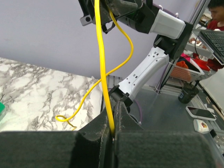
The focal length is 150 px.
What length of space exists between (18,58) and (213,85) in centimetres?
298.3

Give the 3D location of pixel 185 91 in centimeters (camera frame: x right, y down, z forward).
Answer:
(38.8, 4.2, 77.1)

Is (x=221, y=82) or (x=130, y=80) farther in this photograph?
(x=221, y=82)

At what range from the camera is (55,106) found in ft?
1.90

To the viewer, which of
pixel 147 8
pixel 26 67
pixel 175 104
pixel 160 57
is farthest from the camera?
pixel 175 104

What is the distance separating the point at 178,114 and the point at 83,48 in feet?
1.84

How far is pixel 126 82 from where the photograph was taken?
50.7cm

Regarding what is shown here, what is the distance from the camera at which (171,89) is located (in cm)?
89.3

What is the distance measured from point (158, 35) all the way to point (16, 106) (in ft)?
1.77

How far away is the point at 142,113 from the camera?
2.167 feet

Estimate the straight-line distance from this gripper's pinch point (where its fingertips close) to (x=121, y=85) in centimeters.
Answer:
36.0

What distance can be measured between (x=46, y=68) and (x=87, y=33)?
0.862 ft

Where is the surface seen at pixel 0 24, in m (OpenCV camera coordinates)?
(-0.481, -0.257, 0.690)

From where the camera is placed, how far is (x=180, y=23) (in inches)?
16.09

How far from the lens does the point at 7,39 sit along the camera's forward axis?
2.388 ft

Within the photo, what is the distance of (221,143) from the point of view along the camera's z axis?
24.49 inches

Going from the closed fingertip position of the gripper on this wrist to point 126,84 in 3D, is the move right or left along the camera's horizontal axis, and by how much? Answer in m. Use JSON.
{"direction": "right", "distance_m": 0.045}

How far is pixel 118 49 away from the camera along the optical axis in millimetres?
744

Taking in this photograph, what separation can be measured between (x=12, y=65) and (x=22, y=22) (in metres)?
0.19

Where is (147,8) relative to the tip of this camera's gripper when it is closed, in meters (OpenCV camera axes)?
(0.063, -0.163, 0.131)

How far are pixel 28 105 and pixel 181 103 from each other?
0.71m

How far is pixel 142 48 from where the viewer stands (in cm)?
73.4

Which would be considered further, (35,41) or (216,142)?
(35,41)

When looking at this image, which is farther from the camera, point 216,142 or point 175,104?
point 175,104

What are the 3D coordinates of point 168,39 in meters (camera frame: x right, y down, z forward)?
(0.182, -0.142, 0.475)

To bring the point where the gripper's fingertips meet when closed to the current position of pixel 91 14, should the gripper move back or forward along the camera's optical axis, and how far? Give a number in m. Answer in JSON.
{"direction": "forward", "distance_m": 0.036}

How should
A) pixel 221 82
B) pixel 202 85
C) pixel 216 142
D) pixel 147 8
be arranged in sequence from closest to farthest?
pixel 147 8, pixel 216 142, pixel 221 82, pixel 202 85
